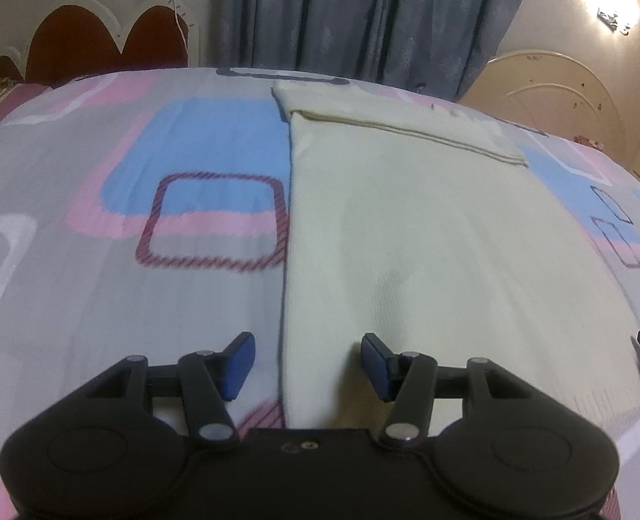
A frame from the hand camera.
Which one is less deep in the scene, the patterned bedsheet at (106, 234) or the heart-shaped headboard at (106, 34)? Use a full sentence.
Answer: Measured from the camera, the closer of the patterned bedsheet at (106, 234) and the heart-shaped headboard at (106, 34) is the patterned bedsheet.
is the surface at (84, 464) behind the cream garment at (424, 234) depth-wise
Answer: no
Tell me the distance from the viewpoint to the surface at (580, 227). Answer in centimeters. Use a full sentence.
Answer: From the lens, the surface at (580, 227) is about 31.9 cm away.
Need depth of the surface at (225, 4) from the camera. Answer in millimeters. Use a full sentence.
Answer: The camera is separated from the surface at (225, 4) by 924 mm.
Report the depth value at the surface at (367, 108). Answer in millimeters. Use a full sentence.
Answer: The estimated depth of the surface at (367, 108) from the camera is 422 mm.
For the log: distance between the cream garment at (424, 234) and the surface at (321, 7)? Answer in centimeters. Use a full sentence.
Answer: The segment joining the cream garment at (424, 234) and the surface at (321, 7) has a length of 125.6 cm.
